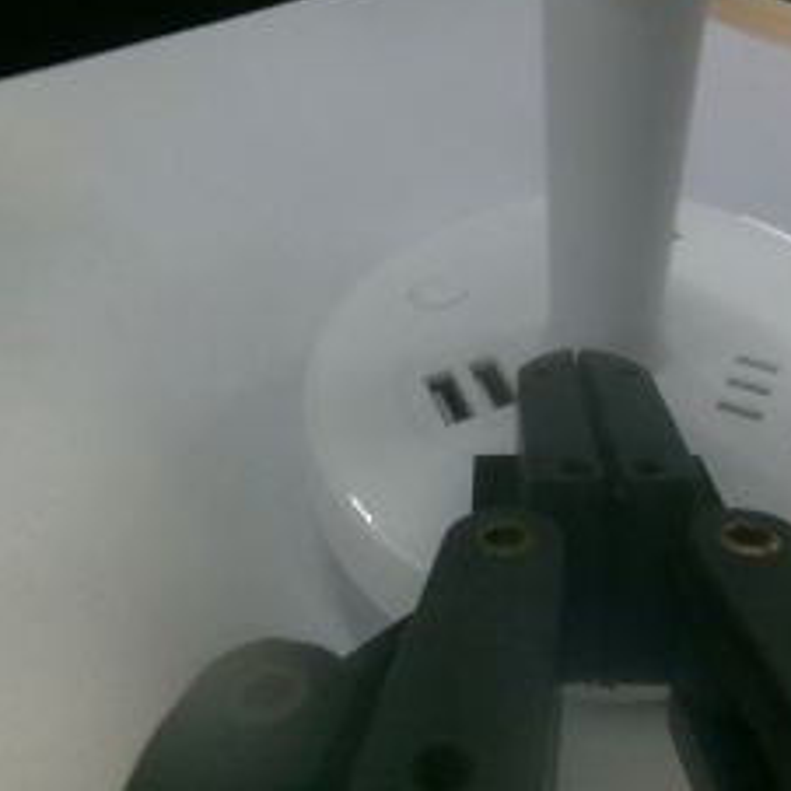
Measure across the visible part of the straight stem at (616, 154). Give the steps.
True span ~ 2.0 cm
Endpoints: (547, 154), (684, 154)
Span in the image = 684 - 547 = 137 px
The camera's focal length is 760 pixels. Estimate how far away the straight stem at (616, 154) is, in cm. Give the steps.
Depth = focal length * true span / span in the image = 760 * 2.0 / 137 = 11.1 cm
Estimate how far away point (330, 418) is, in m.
0.133
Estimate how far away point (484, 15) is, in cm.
36.4
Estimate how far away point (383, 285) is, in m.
0.161
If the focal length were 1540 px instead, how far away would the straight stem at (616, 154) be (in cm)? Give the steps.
Depth = focal length * true span / span in the image = 1540 * 2.0 / 137 = 22.5 cm
